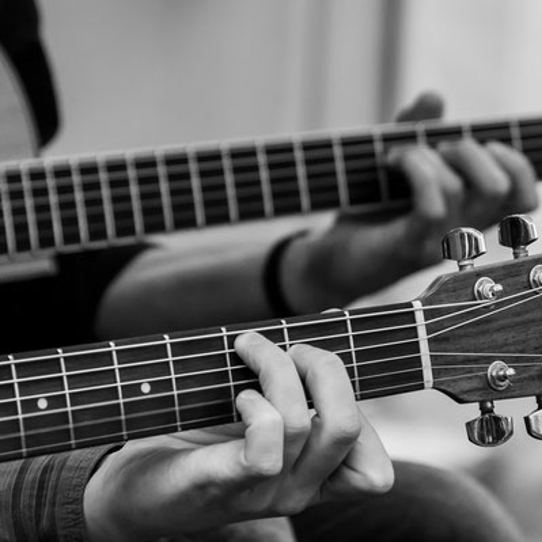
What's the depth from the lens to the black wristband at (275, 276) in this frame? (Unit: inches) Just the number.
47.1

